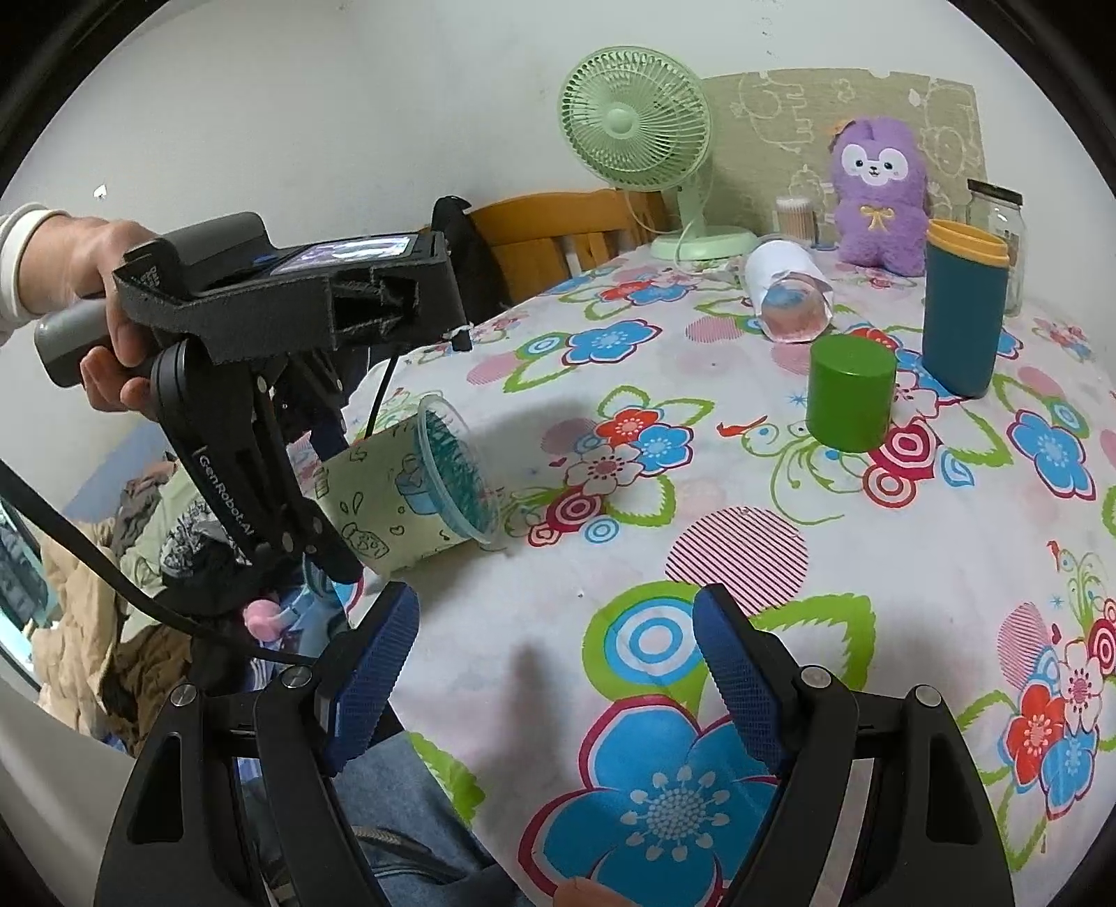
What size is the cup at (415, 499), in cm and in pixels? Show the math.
True span: about 6.4 cm
Opposite edges: (372, 434), (448, 548)
Span in pixels = sqrt((448 - 372)^2 + (548 - 434)^2) = 137 px
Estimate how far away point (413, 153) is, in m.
1.039
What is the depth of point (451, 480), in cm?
19.7
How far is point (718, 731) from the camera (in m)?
0.116
